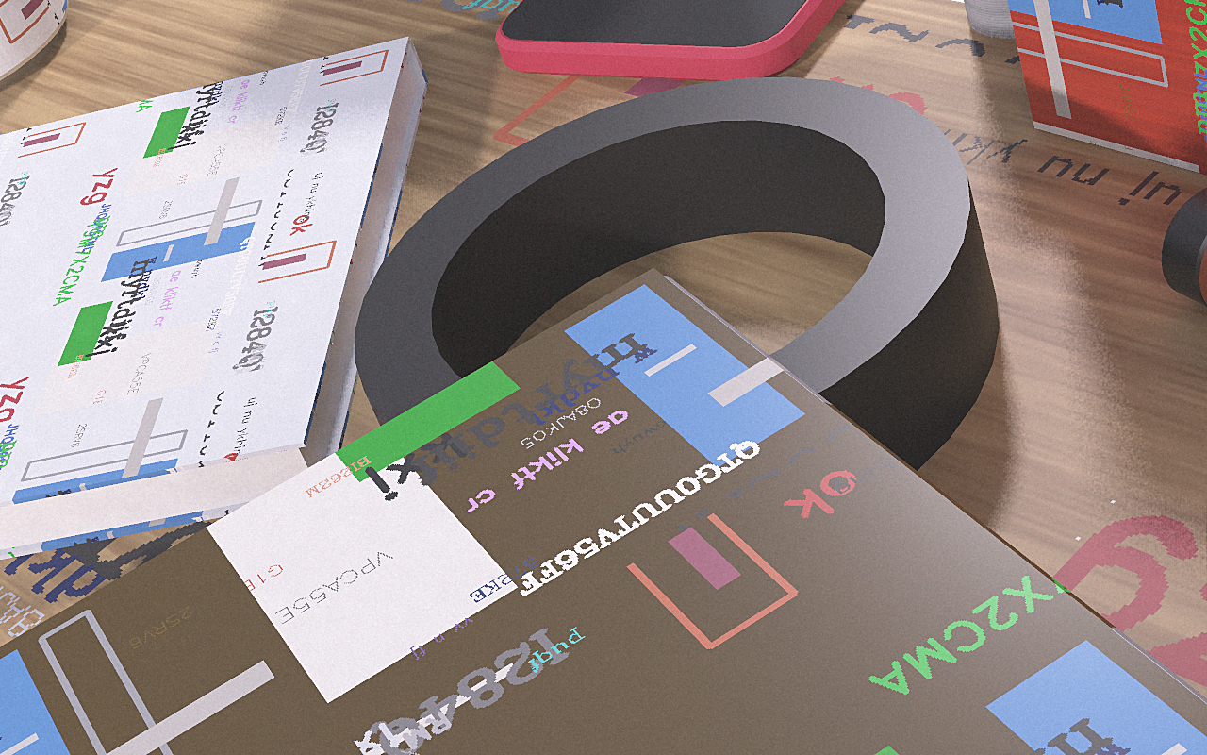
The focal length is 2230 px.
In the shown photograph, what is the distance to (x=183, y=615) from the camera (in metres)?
0.266

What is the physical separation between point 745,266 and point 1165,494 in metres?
0.100

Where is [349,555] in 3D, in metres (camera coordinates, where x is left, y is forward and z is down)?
(0.030, 0.266, 0.021)

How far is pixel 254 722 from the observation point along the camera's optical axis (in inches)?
9.76

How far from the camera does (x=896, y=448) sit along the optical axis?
33.3 centimetres

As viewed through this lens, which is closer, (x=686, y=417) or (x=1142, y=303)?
(x=686, y=417)

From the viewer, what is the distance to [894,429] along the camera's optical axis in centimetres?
33.1

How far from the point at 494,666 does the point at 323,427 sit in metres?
0.149

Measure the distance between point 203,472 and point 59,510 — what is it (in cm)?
2.8

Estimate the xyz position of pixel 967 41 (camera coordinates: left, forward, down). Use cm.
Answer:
(-7.0, 43.0, -6.5)

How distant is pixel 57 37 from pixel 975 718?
1.313 ft

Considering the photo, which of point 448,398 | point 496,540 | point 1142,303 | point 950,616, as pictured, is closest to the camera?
point 950,616

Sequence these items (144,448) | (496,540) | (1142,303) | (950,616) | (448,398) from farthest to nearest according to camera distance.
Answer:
(144,448) → (1142,303) → (448,398) → (496,540) → (950,616)

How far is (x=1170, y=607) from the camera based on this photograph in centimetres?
30.1

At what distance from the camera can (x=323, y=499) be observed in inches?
10.88

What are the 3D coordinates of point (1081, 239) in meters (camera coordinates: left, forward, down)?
(-0.079, 0.370, -0.023)

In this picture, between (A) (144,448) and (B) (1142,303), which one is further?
(A) (144,448)

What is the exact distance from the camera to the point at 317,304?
0.401 meters

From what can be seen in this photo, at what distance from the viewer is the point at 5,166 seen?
0.483m

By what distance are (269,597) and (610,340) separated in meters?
0.055

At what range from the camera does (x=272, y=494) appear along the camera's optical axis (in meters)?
0.280

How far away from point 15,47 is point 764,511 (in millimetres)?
345

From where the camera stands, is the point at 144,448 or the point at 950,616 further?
the point at 144,448
